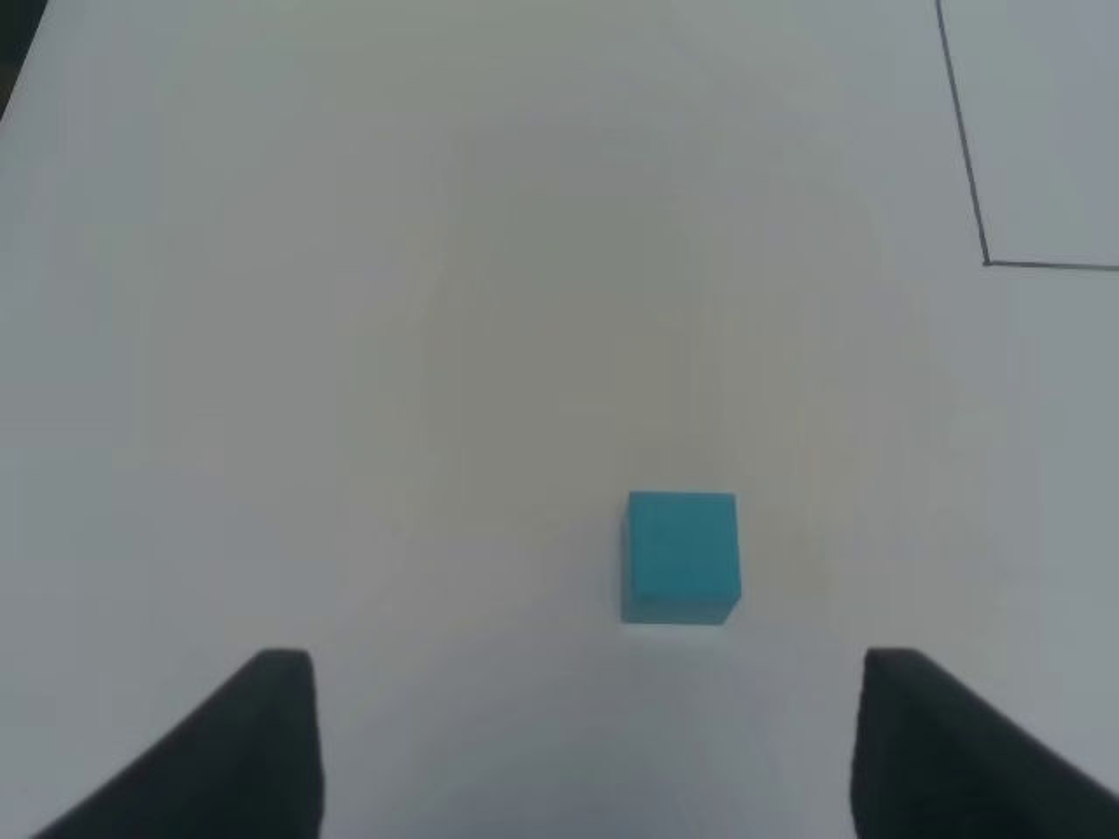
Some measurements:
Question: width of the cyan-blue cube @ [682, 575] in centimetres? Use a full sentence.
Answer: From the image, the width of the cyan-blue cube @ [682, 575] is estimated at 4.0 centimetres.

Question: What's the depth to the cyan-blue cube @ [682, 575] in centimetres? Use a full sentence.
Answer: The photo places the cyan-blue cube @ [682, 575] at a depth of 37.0 centimetres.

